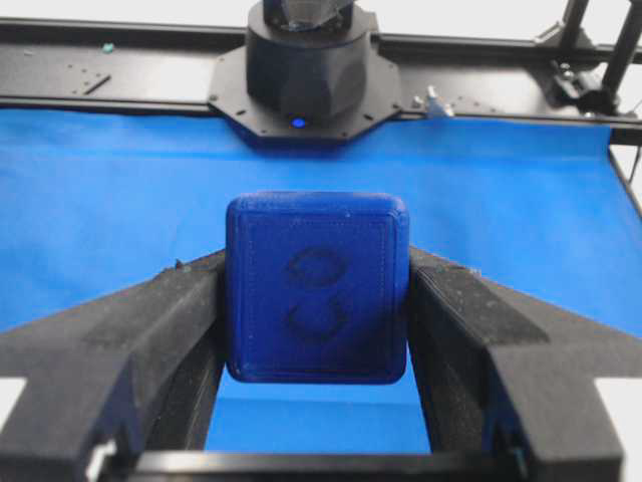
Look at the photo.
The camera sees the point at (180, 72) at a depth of 741 millimetres.
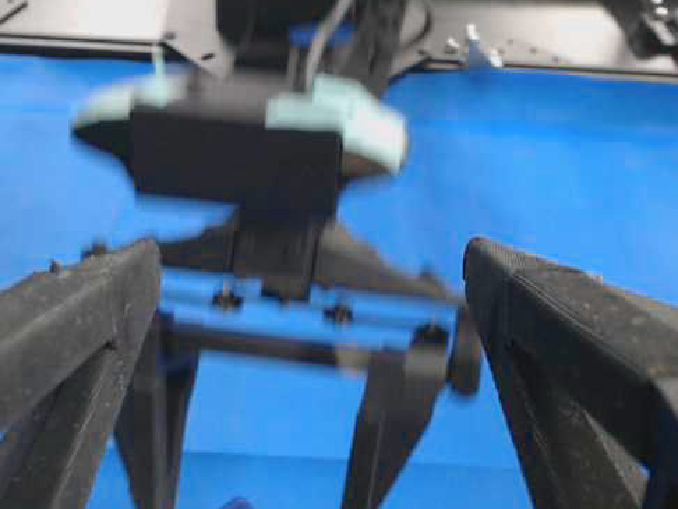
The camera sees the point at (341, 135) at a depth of 257 millimetres.
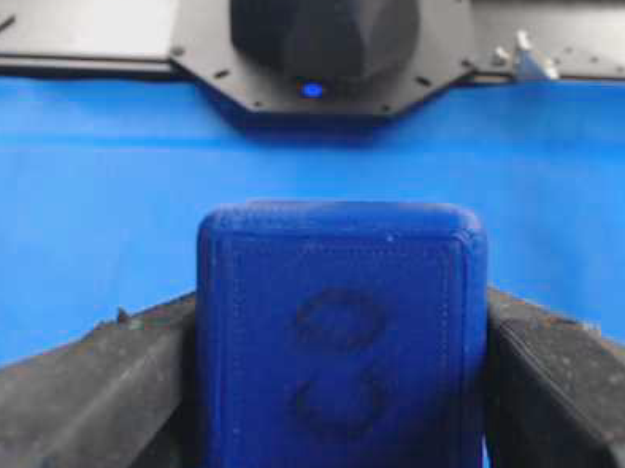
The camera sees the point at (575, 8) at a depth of 769 millimetres.
